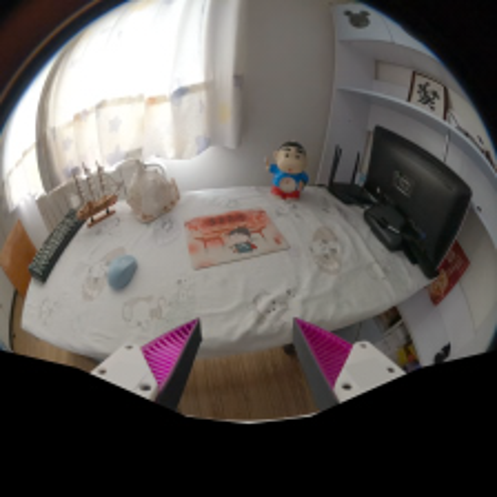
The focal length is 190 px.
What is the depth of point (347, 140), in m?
0.850
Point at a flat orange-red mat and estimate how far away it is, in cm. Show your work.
Location: (229, 236)
Edge pixels: (187, 246), (273, 226)
Size in pixels = sqrt((273 - 187)**2 + (246 - 226)**2) = 88 px
Real size ~ 26.1 cm
Distance = focal length * real size / size in pixels = 190 * 26.1 / 88 = 56.4 cm
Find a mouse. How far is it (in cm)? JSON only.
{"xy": [123, 274], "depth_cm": 37.7}
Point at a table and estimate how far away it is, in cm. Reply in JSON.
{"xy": [222, 300], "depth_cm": 39.5}
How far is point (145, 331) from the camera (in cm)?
31.8
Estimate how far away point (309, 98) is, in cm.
68.8
